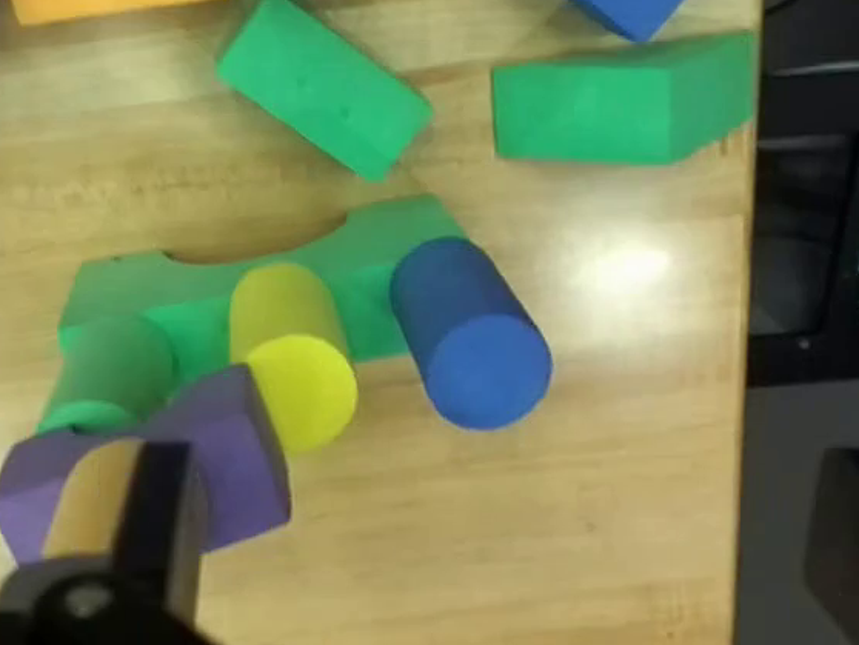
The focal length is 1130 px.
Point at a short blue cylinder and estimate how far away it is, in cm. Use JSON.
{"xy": [477, 344], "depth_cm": 32.8}
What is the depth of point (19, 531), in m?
0.30
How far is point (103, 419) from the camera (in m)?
0.33
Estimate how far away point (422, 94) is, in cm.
45.0
